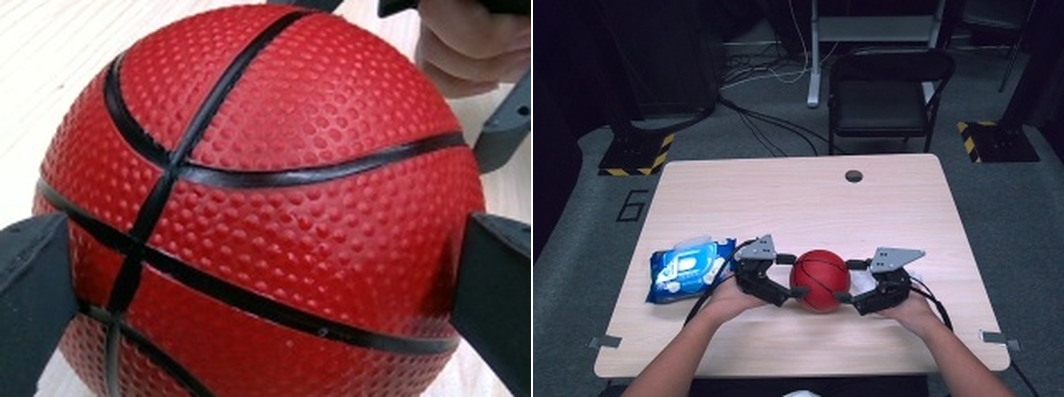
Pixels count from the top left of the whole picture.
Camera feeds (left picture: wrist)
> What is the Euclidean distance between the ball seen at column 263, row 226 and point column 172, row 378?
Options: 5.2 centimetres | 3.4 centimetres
3.4 centimetres
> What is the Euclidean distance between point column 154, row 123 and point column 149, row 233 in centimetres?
2.0 centimetres
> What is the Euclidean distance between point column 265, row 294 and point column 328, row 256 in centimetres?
1.2 centimetres
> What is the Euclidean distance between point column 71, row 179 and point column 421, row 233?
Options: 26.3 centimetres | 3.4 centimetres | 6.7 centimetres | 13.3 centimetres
6.7 centimetres
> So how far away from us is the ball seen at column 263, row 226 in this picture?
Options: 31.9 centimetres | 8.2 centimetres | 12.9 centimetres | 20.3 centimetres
8.2 centimetres
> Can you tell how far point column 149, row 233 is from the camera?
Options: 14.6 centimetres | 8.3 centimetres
8.3 centimetres
